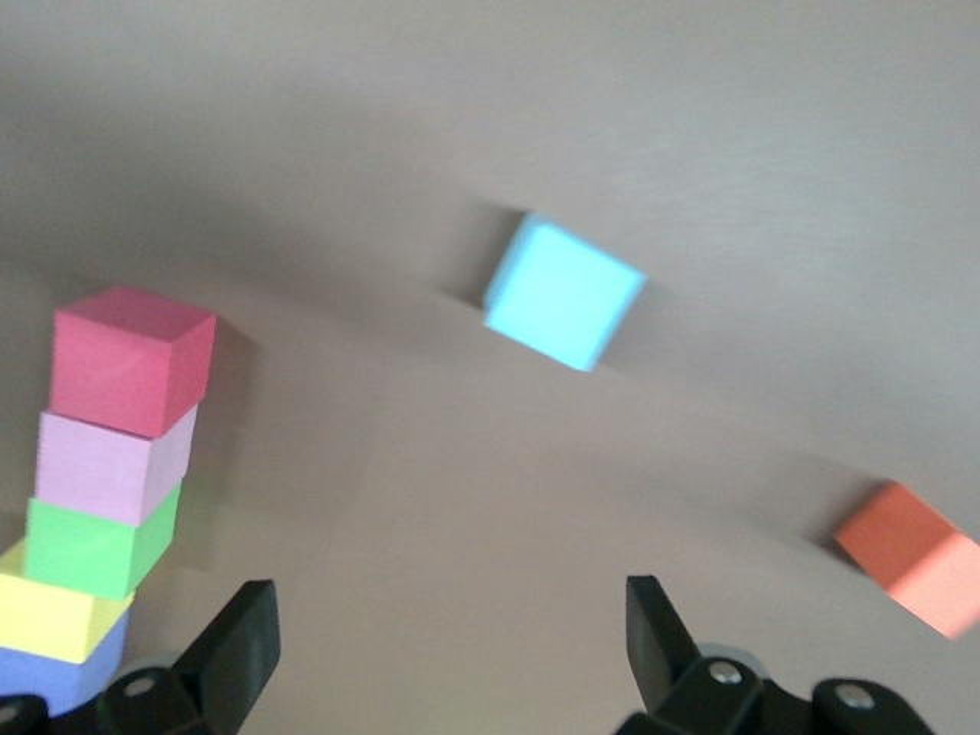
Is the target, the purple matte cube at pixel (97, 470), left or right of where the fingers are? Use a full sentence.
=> With the gripper as reference, the purple matte cube at pixel (97, 470) sits to the left.
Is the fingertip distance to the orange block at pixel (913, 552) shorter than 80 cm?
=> Yes
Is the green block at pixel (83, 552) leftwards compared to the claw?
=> Yes
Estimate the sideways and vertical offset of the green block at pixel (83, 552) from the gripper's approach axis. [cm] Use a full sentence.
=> The sideways and vertical offset from the gripper's axis to the green block at pixel (83, 552) is 23.6 cm to the left and 7.2 cm down.
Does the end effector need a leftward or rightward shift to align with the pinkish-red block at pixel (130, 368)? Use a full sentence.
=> To grasp the pinkish-red block at pixel (130, 368), the jaws have to slide left.
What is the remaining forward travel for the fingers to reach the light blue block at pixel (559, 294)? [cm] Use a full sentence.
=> The forward distance from the fingertips along the approach axis to the light blue block at pixel (559, 294) is 14.8 cm.
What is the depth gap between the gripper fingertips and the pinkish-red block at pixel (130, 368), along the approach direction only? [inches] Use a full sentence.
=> Along the tool axis, the pinkish-red block at pixel (130, 368) sits beyond the tool tip by 6.2 in.
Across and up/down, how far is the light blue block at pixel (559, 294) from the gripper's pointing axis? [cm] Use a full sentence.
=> In the gripper's own frame, pointing the fingers straight at the light blue block at pixel (559, 294) calls for a shift of 4.6 cm to the right and 8.1 cm up.
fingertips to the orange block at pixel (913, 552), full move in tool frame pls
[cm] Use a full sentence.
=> The fingertips will meet the orange block at pixel (913, 552) after a gripper-frame move of 28.1 cm to the right, 8.1 cm down and 20.1 cm forward.
